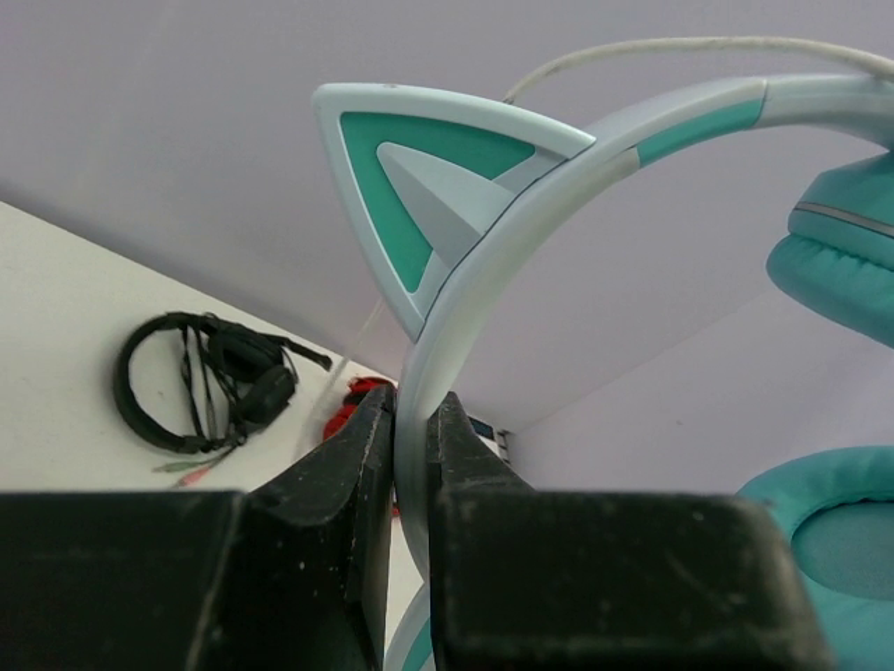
Q1. Would the gripper, opening to 30 centimeters, be too small for the black headphones?
A1. Nope

Q2. Is the black headphones on the right-hand or left-hand side of the cat ear in this picture?
A2. left

Q3. Toward the black headphones: does the cat ear go closer to the camera or farther from the camera?
A3. farther

